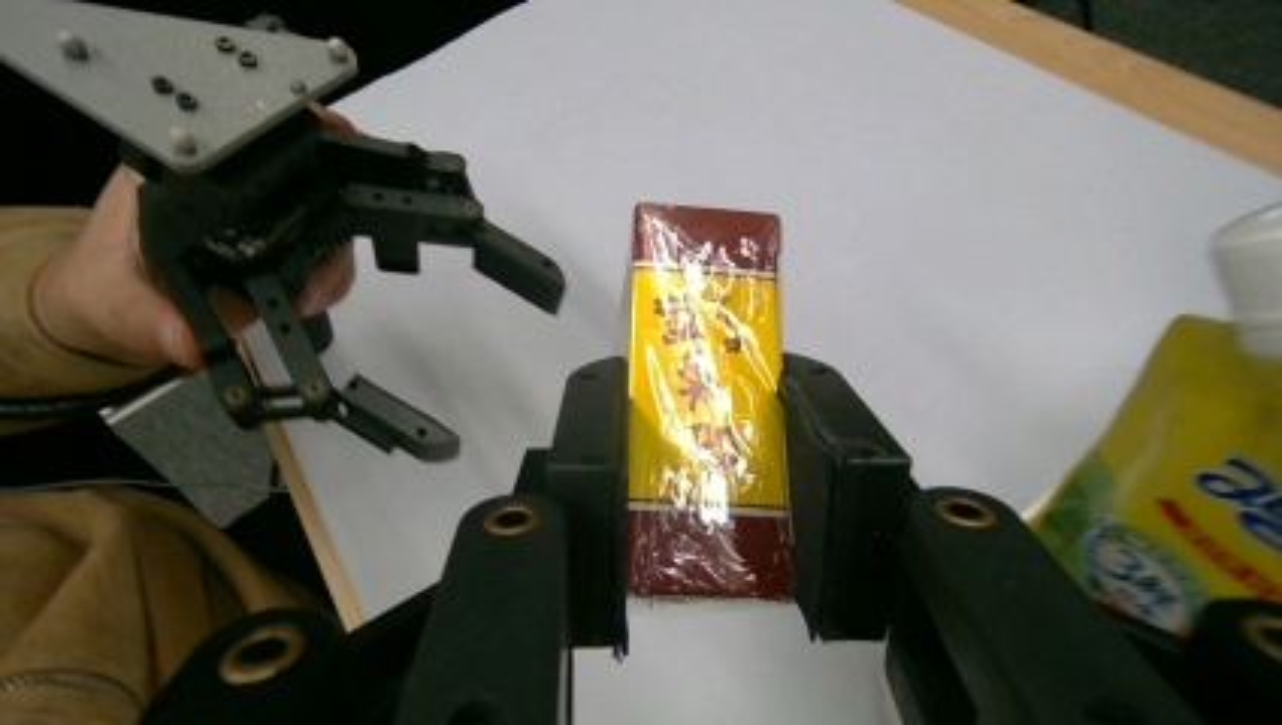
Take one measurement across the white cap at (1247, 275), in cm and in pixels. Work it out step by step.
Real size ~ 2.2 cm
Endpoints: (1247, 215), (1247, 348)
Size in pixels = 348 - 215 = 133 px
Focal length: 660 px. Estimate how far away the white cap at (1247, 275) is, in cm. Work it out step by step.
Distance = focal length * real size / size in pixels = 660 * 2.2 / 133 = 10.9 cm
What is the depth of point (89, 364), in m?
0.27
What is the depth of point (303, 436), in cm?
36.7
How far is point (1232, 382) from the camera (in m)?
0.13
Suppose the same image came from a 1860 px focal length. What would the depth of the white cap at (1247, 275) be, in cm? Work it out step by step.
Distance = focal length * real size / size in pixels = 1860 * 2.2 / 133 = 30.8 cm
